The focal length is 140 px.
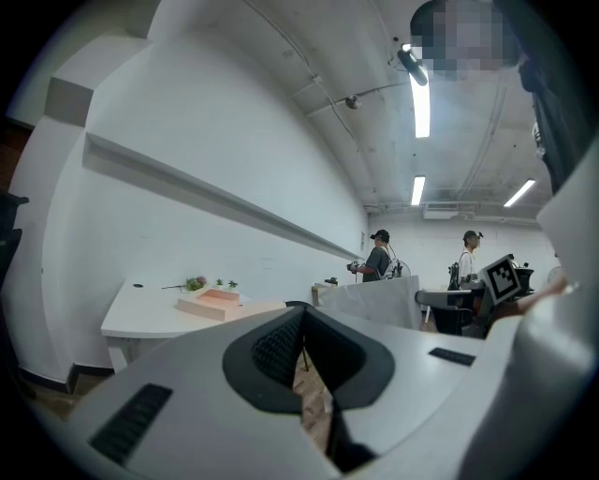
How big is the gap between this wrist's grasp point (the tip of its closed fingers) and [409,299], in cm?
25.0

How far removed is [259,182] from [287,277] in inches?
44.34

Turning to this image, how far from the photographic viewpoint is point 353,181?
3.237 m

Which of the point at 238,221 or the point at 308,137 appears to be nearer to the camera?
the point at 238,221

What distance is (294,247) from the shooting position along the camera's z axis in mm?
1791

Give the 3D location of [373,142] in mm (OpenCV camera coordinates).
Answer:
(1390, -1809, 2193)

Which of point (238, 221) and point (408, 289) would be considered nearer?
point (408, 289)

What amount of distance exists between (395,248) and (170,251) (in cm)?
530.1

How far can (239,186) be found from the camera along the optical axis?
999 millimetres

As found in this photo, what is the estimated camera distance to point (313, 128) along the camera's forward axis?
1861 millimetres

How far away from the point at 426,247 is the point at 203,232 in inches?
214.49

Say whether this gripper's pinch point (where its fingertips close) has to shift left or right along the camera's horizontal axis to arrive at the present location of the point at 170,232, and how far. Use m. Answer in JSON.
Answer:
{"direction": "left", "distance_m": 0.868}

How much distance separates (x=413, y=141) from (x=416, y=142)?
0.062 meters

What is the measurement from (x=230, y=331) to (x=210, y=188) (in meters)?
1.099

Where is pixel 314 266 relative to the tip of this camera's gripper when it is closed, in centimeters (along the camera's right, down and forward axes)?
(20.7, 38.8, 207.1)

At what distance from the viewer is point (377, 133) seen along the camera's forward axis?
196.5 cm

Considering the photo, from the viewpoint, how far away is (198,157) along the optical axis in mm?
735

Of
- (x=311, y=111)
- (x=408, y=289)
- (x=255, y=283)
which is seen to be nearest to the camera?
(x=408, y=289)

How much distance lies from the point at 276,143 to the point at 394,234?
464.5 cm

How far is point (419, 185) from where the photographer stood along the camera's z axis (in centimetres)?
226.4

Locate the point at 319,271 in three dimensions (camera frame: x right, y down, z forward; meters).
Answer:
(0.324, 0.550, 2.317)

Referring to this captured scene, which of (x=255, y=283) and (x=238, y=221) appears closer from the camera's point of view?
(x=238, y=221)

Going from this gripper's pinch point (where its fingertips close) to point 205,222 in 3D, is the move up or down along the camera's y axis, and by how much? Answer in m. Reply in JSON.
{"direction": "up", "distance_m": 0.173}

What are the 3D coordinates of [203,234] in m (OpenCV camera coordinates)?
(-0.718, -0.028, 0.930)

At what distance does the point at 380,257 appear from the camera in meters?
1.673

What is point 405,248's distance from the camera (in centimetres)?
399.0

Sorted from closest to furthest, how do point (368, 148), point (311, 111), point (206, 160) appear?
1. point (206, 160)
2. point (311, 111)
3. point (368, 148)
